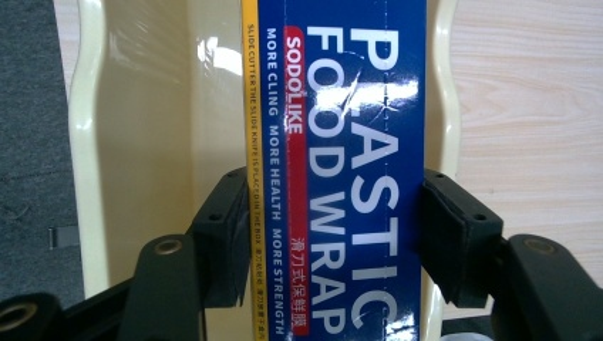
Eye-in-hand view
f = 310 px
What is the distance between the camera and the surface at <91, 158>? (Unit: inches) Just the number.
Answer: 4.9
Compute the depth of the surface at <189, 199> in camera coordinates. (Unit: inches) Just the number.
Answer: 10.3
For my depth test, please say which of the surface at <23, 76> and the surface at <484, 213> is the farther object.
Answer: surface at <23, 76>
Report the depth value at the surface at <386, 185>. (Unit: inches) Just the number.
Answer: 3.5
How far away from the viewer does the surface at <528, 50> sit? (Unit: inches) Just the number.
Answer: 12.1
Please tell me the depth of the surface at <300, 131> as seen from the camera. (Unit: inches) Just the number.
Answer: 3.4
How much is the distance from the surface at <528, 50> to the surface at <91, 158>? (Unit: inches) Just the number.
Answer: 14.9
